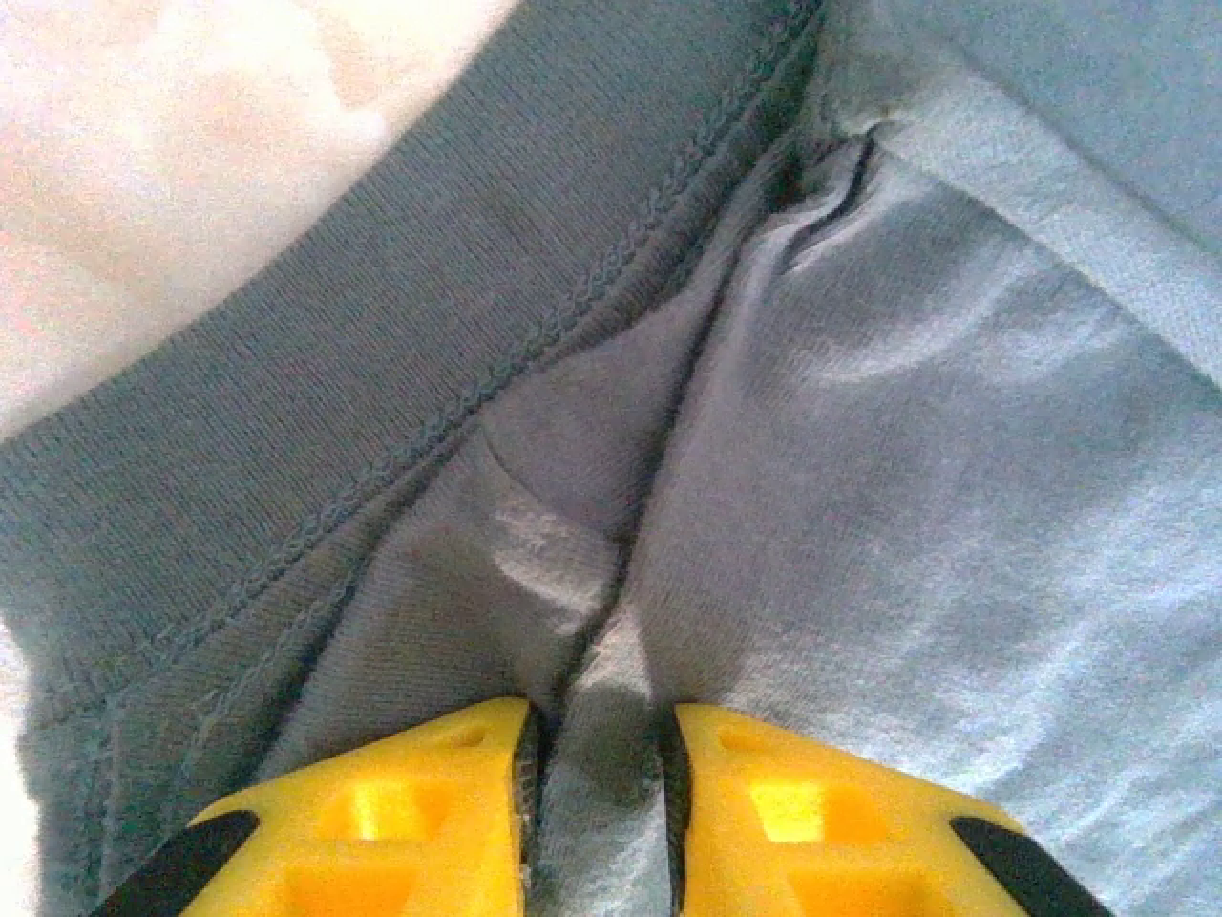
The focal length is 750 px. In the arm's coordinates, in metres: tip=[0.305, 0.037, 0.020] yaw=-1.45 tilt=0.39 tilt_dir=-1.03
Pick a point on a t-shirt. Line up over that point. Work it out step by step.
T-shirt: at (917, 478)
Spot straight below the gripper: (604, 739)
Offset right in the image ~ 0.041 m
Offset up in the image ~ 0.031 m
Image right, in the arm's axes = (cos(yaw), sin(yaw)) = (cos(-1.45), sin(-1.45)) = (0.121, -0.993)
Image up, in the arm's axes = (-sin(yaw), cos(yaw)) = (0.993, 0.121)
Move = offset right * image right + offset up * image up = 0.041 * (0.121, -0.993) + 0.031 * (0.993, 0.121) = (0.036, -0.037) m
Target = tip + move = (0.305, 0.037) + (0.036, -0.037) = (0.341, 0.000) m
Length of the move = sqrt(0.036**2 + (-0.037)**2) = 0.052 m
Already lined up (within 0.02 m)? 0.052 >= 0.02, so no
